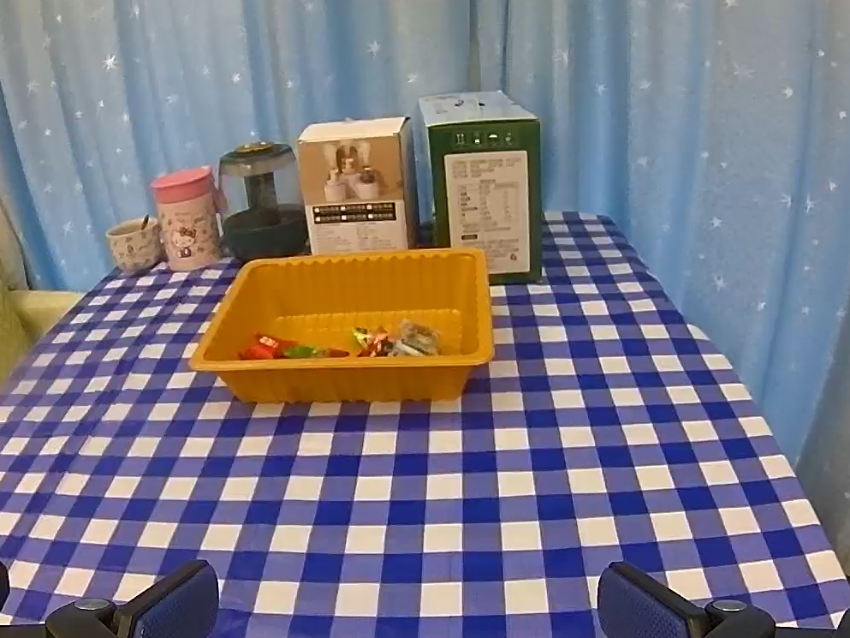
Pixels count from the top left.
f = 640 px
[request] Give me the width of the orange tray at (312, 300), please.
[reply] About 27.1 centimetres.
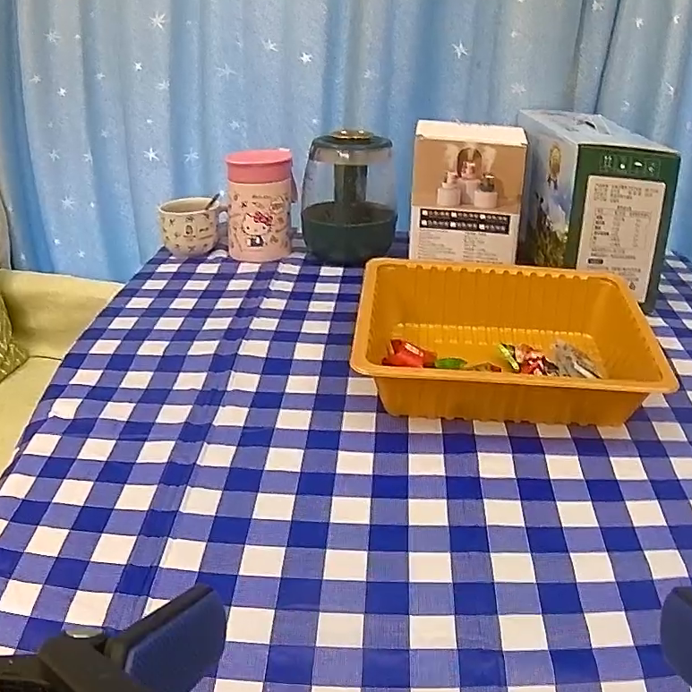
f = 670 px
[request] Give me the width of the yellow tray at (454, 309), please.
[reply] About 27.1 centimetres.
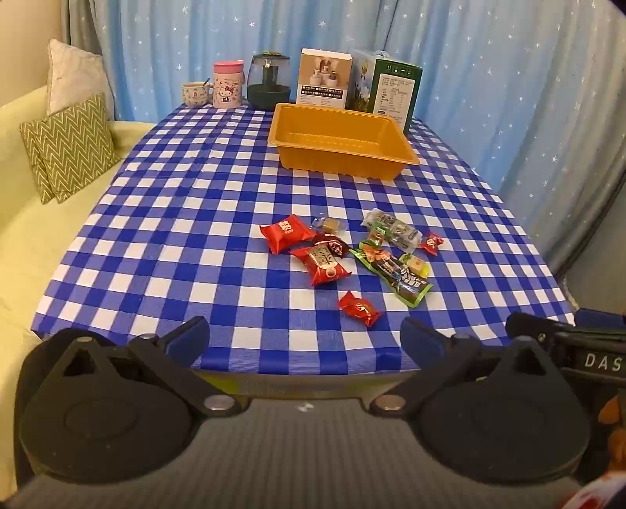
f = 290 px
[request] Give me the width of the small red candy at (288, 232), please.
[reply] About 3.5 centimetres.
